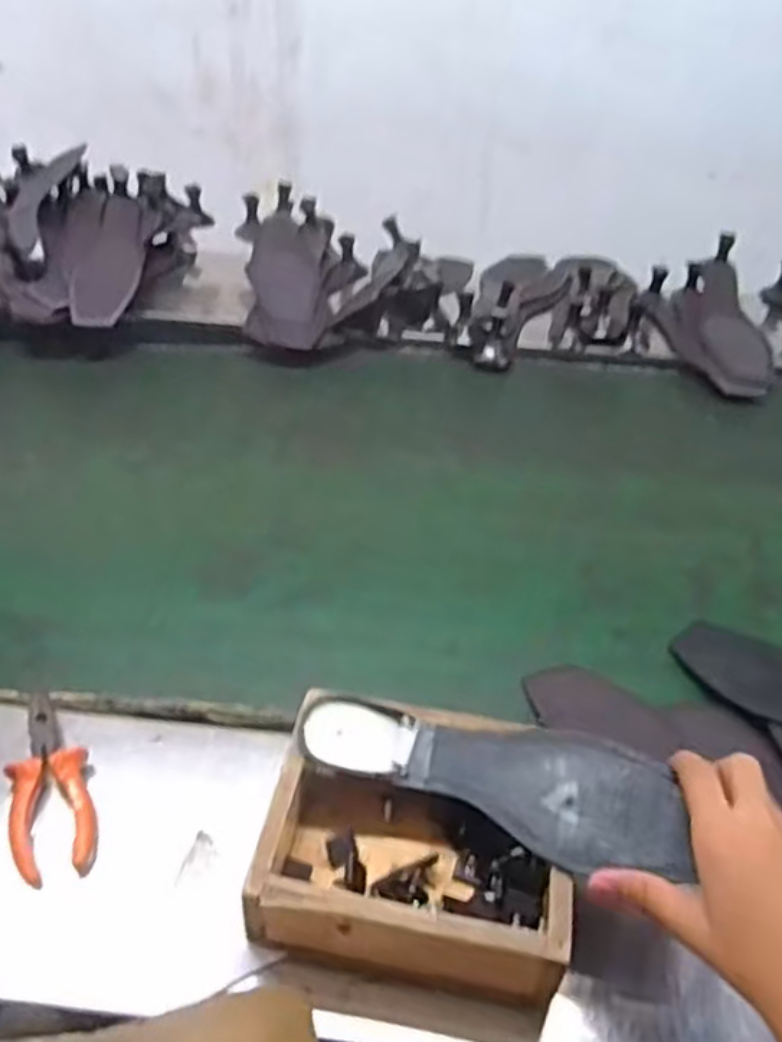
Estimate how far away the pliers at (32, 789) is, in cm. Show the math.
Opposite edges: (45, 695), (34, 889)
Actual size across the line of sight ≈ 13.1 cm
Size in pixels = √((45 - 34)² + (889 - 695)²) = 194 px
Focal length ≈ 870 px
Distance = focal length × actual size / size in pixels = 870 × 13.1 / 194 = 58.7 cm
